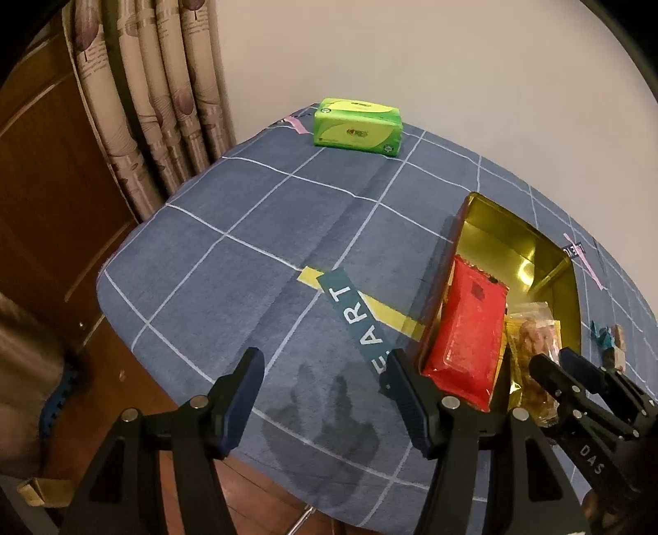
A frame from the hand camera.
Operator: Can you tell how far the spot at pixel (263, 316) is from the camera? Reply in plain English.
Robot: Depth: 8.2 in.
Operator: How far back from the lens is the blue checked tablecloth near (255, 214)? Reply in plain English.
Robot: Its depth is about 10.7 in.
Operator: How far does the camera sit from the spot at pixel (497, 234)? Reply in plain English.
Robot: 10.4 in, roughly.
Operator: Of the two, the spot at pixel (180, 375) and the spot at pixel (282, 466), which one is farther back? Reply in plain English.
Robot: The spot at pixel (180, 375), it's more distant.
Operator: how far away is the spot at pixel (246, 80) from the camera in this shot
Reply in plain English.
Robot: Estimated at 20.4 in.
Operator: the spot at pixel (143, 462) vs the spot at pixel (486, 462), which is further away
Reply in plain English.
Robot: My answer is the spot at pixel (486, 462).
Operator: Find the real distance, not the image one, between the spot at pixel (486, 462) and the blue checked tablecloth near (255, 214). Reply in plain English.
Robot: Around 13.4 in, point to point.
Operator: What is the Euclidean distance between the spot at pixel (246, 80) and the spot at pixel (143, 462)? Reply in plain English.
Robot: Around 31.6 in, point to point.
